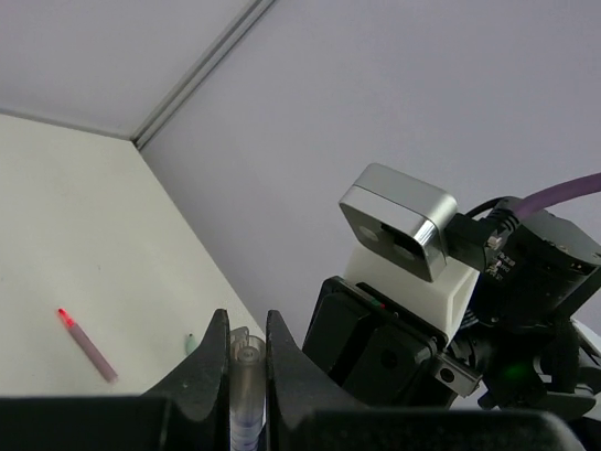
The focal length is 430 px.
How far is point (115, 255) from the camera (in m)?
0.625
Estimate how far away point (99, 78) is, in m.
0.732
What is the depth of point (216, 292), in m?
0.776
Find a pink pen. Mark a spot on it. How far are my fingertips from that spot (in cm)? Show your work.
Where the fingertips would meet: at (249, 320), depth: about 14.9 cm
Pink pen: at (79, 336), depth: about 48.0 cm
Ahead = object depth - fingertip depth = 48.0 - 14.9 = 33.1 cm
Right of the fingertips: about -19.3 cm
Down from the fingertips: about 6.0 cm
Straight-line distance = sqrt(ahead^2 + right^2 + down^2) = sqrt(33.1^2 + (-19.3)^2 + 6.0^2) = 38.8 cm
